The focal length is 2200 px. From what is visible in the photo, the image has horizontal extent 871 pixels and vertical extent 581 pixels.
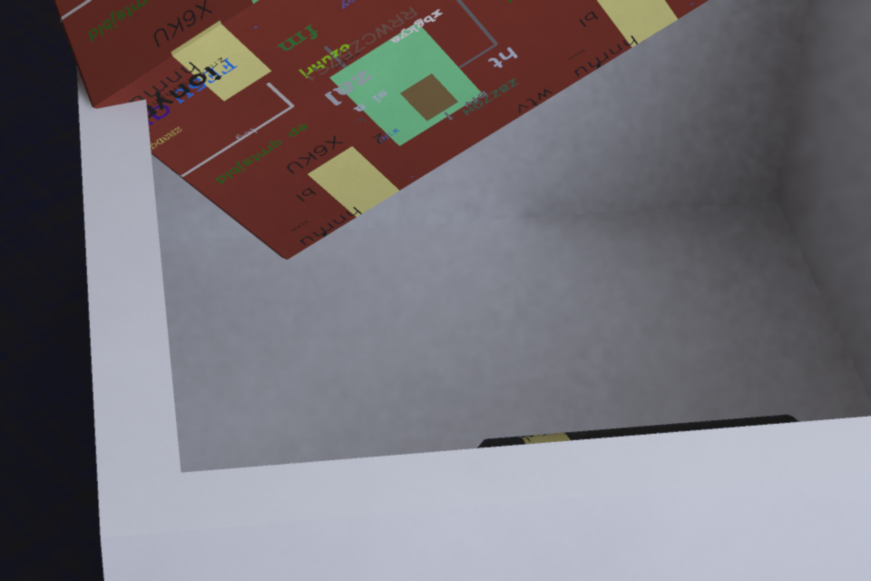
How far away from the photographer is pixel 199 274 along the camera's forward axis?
0.763m

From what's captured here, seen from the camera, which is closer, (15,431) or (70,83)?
(15,431)

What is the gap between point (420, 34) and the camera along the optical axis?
1.554 feet

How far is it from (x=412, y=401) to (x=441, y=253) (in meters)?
0.080

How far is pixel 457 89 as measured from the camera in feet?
1.623

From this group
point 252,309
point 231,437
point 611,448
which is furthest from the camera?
point 252,309

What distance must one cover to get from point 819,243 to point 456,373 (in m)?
0.138

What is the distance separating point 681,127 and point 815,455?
413mm

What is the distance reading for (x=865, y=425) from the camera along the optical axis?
15.15 inches

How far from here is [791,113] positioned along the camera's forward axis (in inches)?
30.86

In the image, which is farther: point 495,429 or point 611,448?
point 495,429

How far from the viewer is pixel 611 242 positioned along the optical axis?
785mm

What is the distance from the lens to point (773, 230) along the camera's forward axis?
2.606 feet

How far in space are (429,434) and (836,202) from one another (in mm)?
162

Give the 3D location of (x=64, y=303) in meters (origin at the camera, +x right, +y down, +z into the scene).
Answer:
(-0.127, 0.005, 0.753)

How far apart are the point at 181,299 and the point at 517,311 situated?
11.5cm

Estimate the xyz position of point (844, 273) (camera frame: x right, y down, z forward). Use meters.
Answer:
(0.137, -0.006, 0.739)

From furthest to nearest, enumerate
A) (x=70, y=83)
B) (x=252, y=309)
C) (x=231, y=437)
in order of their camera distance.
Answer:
(x=70, y=83), (x=252, y=309), (x=231, y=437)

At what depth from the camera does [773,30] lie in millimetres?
761

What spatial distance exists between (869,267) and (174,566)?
0.399m

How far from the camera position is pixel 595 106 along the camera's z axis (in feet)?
2.526

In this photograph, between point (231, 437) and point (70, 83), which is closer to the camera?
point (231, 437)

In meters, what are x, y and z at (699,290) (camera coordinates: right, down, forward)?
(0.092, 0.000, 0.766)
